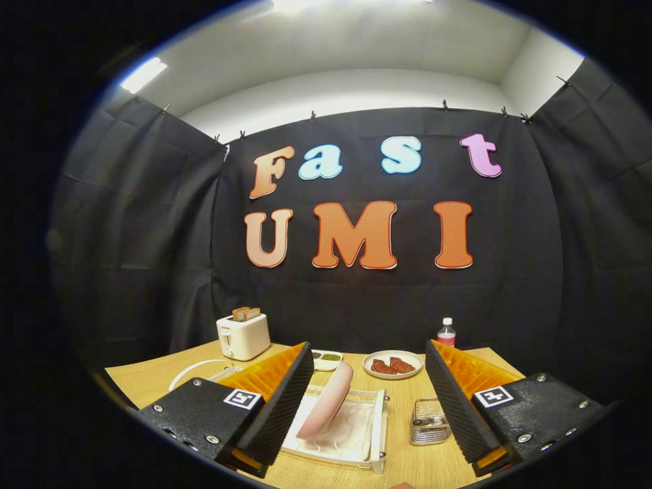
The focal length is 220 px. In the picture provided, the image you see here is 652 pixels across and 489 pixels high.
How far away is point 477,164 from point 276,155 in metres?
1.03

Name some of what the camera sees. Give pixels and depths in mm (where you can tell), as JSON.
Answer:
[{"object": "toaster", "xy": [243, 335], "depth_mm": 632}, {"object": "pink plate", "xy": [327, 409]}, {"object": "small wire basket", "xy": [430, 422]}, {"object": "white dish rack", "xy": [379, 424]}, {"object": "bottle", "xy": [446, 333], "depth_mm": 546}, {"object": "desk", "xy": [145, 380]}]

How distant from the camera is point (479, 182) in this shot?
750mm

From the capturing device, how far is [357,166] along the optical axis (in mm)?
955

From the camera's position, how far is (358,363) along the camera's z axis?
64.7 centimetres

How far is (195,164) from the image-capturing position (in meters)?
1.07

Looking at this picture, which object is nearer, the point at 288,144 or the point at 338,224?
the point at 338,224

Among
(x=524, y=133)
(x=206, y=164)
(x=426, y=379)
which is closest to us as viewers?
(x=426, y=379)

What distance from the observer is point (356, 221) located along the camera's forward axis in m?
0.90

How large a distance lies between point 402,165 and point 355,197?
27.0 centimetres

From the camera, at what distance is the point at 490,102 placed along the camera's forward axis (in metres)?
0.90

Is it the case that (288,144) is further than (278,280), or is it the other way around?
(288,144)

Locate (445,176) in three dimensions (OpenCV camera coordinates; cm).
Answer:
(49.1, -34.0, 80.8)

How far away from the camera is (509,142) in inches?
28.39

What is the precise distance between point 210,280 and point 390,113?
138.6cm

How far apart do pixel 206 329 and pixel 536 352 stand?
5.216 feet

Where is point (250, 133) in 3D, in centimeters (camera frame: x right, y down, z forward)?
(-56.4, -87.7, 131.4)

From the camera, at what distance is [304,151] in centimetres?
107.7
